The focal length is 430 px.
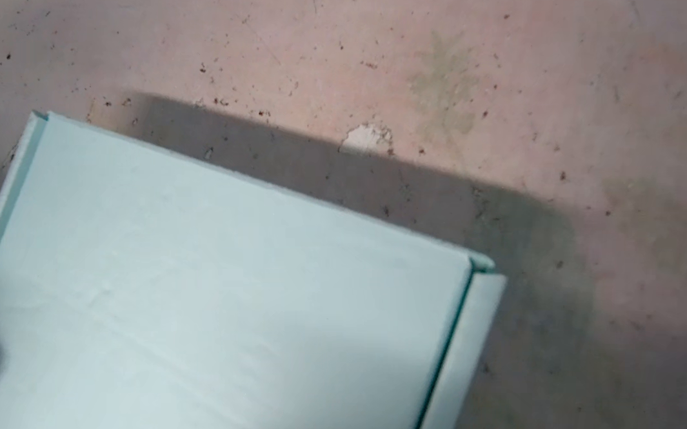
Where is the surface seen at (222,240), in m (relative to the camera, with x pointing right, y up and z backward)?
(-0.031, -0.007, -0.109)

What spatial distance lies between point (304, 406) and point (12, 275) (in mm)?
106

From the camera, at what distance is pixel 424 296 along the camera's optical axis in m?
0.090

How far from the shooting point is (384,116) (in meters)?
0.151

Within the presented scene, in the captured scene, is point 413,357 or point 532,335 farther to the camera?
point 532,335

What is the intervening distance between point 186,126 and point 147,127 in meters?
0.021

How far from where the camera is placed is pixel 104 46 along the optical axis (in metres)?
0.206

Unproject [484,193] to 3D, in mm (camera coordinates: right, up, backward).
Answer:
(42, 5, -135)

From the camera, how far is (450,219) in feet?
0.445

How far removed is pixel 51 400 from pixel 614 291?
15.6 centimetres

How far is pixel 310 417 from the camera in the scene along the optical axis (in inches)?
3.58

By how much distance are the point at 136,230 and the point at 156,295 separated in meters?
0.019

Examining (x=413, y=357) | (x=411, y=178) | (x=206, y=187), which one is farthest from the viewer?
(x=411, y=178)

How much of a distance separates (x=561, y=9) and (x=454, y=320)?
103mm

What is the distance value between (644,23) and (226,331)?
0.139 metres

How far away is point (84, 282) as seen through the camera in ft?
0.396

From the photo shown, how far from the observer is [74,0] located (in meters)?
0.221

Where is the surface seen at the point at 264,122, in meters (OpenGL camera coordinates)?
(-0.030, 0.031, -0.166)

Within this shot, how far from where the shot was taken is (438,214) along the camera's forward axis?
137mm

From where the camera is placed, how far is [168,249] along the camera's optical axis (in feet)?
0.374

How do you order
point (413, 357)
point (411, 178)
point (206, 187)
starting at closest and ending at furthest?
point (413, 357) < point (206, 187) < point (411, 178)

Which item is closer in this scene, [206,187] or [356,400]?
[356,400]

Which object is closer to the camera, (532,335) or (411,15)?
(532,335)
